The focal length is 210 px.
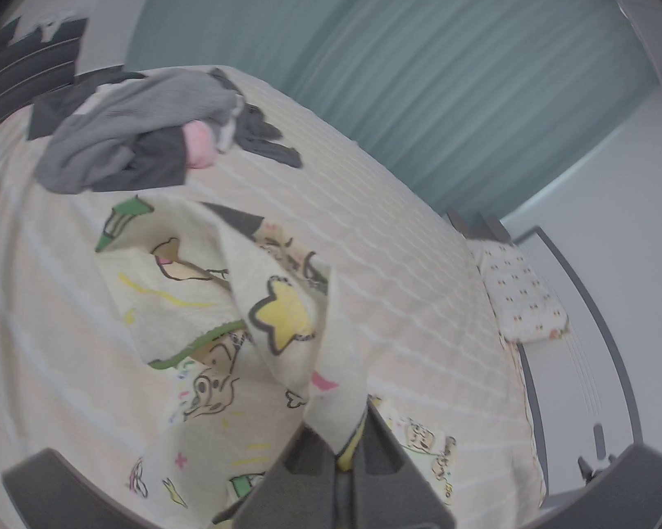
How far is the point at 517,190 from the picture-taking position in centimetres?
119.0

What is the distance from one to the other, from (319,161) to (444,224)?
2.659 ft

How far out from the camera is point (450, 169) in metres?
1.230

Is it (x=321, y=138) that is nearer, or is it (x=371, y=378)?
(x=371, y=378)

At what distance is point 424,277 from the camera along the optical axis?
1.781 feet

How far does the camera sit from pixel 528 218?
1125 mm

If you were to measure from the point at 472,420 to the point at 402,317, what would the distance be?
29.1cm

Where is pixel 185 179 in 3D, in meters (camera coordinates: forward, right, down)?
(0.290, -0.230, -0.138)

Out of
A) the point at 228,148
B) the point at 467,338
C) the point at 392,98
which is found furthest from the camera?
the point at 392,98

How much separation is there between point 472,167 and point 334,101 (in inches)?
38.44

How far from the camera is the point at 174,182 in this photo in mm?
275

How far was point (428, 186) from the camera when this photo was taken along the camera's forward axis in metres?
1.343

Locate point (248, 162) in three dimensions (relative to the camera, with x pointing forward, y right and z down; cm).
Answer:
(40.8, -17.3, -21.4)

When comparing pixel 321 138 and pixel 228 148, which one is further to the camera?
pixel 321 138

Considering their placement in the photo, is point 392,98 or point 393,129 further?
point 393,129

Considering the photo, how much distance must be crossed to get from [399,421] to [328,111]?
147.5 cm

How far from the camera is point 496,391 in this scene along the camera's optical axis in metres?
0.440

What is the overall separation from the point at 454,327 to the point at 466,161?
48.00 inches

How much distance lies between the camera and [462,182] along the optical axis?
4.202 feet

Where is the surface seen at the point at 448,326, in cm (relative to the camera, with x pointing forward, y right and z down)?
(47.3, 29.5, 15.2)

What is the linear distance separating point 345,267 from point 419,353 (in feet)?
0.697

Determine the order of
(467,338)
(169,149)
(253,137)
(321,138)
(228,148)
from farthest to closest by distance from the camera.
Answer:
1. (321,138)
2. (467,338)
3. (253,137)
4. (228,148)
5. (169,149)

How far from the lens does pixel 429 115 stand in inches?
41.09
